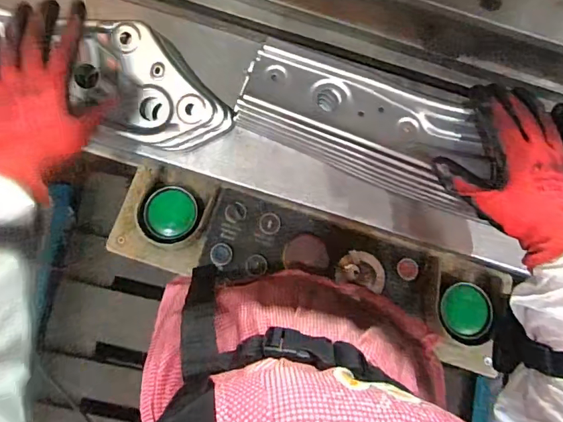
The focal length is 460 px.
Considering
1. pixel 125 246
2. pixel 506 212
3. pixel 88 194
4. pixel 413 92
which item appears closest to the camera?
pixel 506 212

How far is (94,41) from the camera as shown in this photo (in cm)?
45.8

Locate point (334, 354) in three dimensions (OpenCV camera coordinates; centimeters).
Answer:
(4.3, 11.6, 40.2)

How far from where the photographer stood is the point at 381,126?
456mm

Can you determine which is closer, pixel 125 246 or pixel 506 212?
pixel 506 212

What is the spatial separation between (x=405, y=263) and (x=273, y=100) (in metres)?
0.324

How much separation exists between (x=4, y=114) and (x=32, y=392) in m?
1.206

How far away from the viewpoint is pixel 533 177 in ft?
1.300

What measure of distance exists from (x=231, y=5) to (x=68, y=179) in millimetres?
1032

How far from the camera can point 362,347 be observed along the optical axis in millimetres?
429

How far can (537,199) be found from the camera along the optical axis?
0.392m

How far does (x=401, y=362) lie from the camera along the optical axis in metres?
0.446

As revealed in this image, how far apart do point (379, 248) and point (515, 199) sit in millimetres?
284

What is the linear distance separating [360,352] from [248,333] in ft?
0.333

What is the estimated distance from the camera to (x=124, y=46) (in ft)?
1.496

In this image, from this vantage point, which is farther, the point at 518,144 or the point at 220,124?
the point at 220,124

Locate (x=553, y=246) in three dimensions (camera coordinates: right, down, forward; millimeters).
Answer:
(225, 27, 390)

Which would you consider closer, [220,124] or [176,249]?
[220,124]

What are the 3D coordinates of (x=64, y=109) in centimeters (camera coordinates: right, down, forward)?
(-18.8, -8.8, 38.6)

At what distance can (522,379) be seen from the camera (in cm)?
42.6

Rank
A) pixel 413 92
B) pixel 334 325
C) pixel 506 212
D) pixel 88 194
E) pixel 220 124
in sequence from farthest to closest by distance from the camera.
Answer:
pixel 88 194 → pixel 413 92 → pixel 220 124 → pixel 334 325 → pixel 506 212

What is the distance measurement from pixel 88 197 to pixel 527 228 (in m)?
1.261

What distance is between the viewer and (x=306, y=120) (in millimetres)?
462
